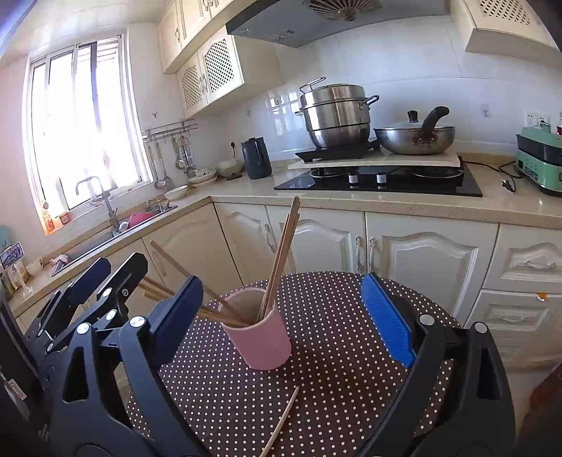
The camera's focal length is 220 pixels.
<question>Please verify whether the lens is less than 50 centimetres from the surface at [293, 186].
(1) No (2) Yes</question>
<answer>(1)</answer>
